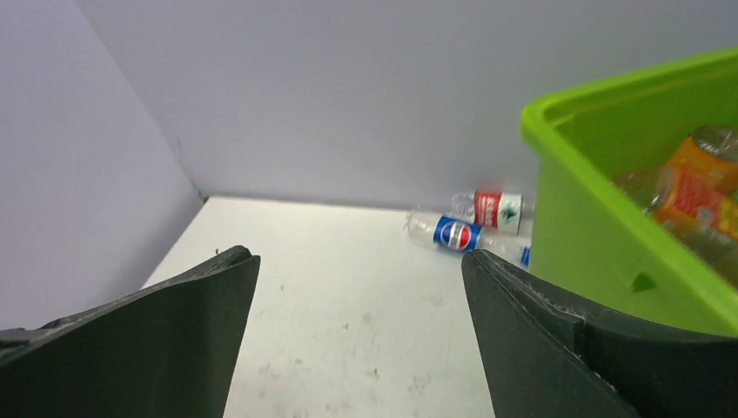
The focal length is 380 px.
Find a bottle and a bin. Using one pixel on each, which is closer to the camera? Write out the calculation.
Bottle: pixel (493, 209), depth: about 69.4 cm
Bin: pixel (606, 128), depth: about 37.1 cm
Compare the depths: 37.1 < 69.4
Answer: bin
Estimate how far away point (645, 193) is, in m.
0.372
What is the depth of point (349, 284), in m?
0.693
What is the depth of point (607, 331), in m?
0.066
